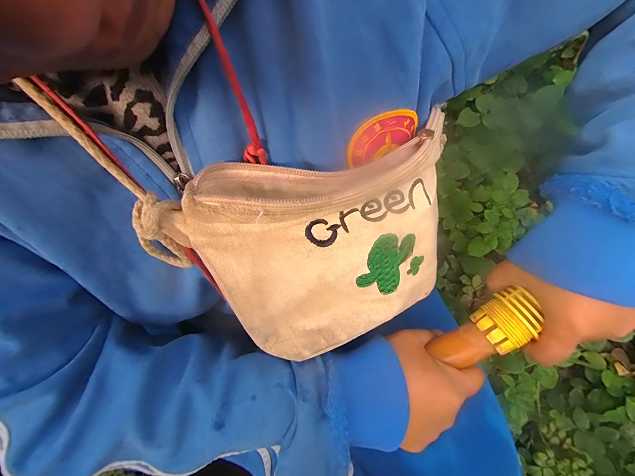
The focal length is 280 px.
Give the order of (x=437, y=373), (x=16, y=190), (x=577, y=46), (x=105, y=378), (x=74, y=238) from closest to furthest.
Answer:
(x=16, y=190) < (x=74, y=238) < (x=105, y=378) < (x=437, y=373) < (x=577, y=46)

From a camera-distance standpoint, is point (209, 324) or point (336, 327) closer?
point (336, 327)

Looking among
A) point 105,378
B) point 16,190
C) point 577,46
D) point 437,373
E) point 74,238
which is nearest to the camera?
point 16,190

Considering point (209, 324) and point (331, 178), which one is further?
point (209, 324)

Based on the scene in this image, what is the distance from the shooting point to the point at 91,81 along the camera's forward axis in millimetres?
132

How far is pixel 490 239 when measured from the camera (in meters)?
0.369

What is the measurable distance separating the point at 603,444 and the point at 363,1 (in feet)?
1.998

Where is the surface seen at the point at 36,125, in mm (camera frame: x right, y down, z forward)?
(-120, -48, 119)

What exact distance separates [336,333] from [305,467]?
3.44 inches

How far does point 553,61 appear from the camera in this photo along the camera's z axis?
1.539 feet

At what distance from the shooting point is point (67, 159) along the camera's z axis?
0.443 feet

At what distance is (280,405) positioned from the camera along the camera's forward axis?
193mm

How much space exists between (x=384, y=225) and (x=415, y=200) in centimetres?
2.9

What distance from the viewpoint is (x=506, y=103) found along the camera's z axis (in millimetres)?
460

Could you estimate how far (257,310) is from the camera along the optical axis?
0.589ft

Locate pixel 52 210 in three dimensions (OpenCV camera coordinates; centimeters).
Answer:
(-13.2, -1.4, 13.9)

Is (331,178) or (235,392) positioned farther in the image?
(235,392)

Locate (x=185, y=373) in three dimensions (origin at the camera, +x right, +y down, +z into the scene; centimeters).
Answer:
(-9.2, 9.4, 19.3)

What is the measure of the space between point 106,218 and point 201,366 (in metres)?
0.117

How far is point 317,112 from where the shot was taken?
15.1cm

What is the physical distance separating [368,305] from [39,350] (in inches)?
8.08

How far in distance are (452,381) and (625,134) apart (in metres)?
0.191

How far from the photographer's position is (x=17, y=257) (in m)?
0.152
